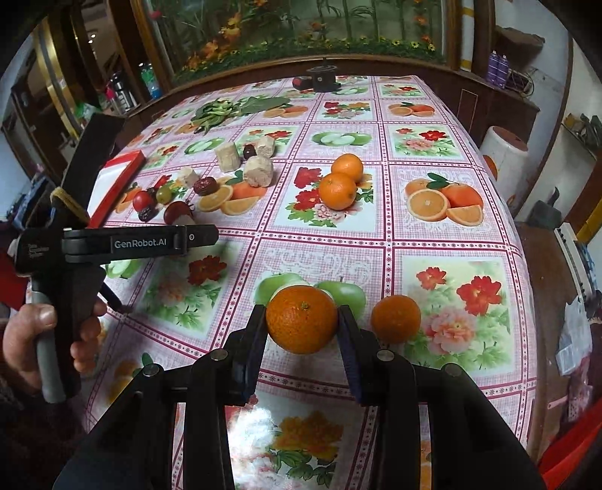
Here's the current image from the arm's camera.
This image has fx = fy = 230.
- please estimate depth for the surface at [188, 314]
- 18.0 cm
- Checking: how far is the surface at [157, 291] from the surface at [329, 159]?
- 25.2 cm
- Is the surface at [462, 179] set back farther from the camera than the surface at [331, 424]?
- yes
